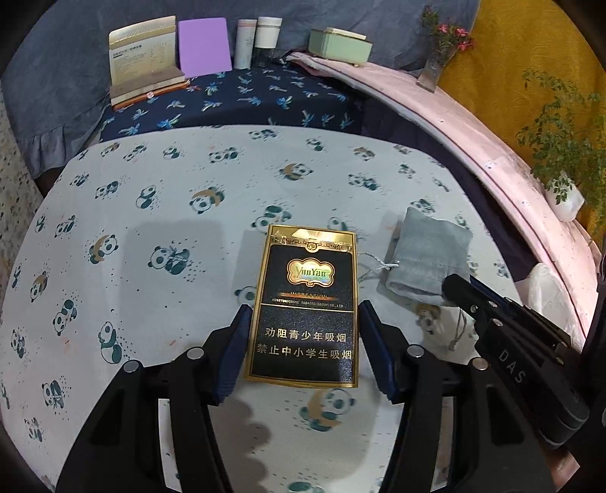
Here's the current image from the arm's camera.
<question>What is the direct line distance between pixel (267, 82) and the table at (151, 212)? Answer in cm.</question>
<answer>55.2 cm</answer>
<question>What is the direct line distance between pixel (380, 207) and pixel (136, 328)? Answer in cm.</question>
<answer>25.6 cm</answer>
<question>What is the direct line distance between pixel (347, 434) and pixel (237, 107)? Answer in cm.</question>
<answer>53.2 cm</answer>
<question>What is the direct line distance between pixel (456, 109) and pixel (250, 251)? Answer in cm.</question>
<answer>103.9 cm</answer>
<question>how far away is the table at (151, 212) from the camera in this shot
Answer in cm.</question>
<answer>19.0 cm</answer>
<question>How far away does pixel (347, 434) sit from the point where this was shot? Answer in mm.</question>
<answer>117 mm</answer>
